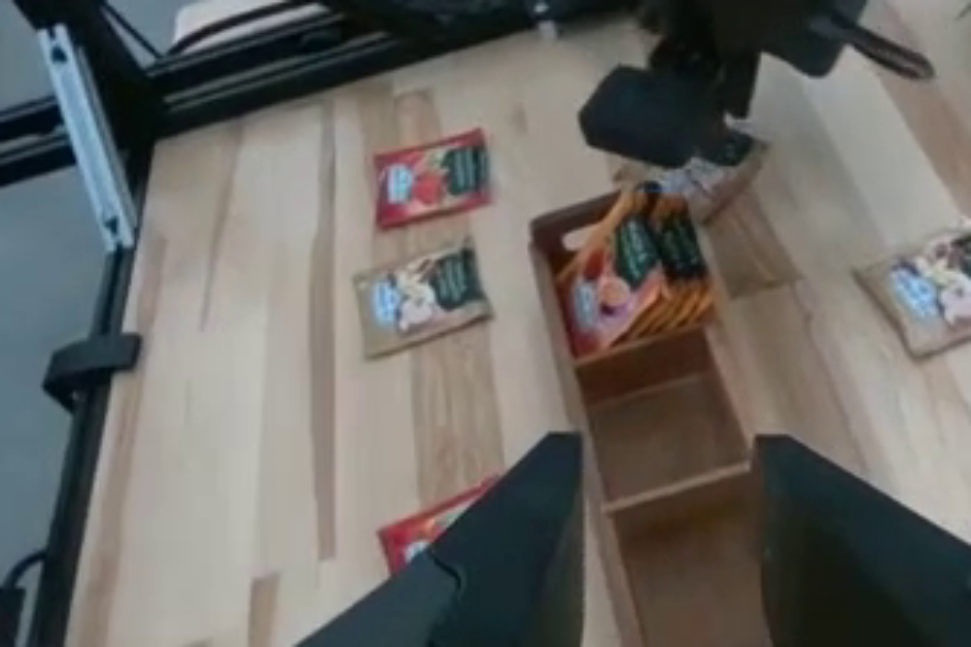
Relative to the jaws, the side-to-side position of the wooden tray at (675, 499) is 3.0cm to the right.
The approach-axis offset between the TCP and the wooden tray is 24.3cm.
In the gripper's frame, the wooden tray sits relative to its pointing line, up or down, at 15.9cm down.
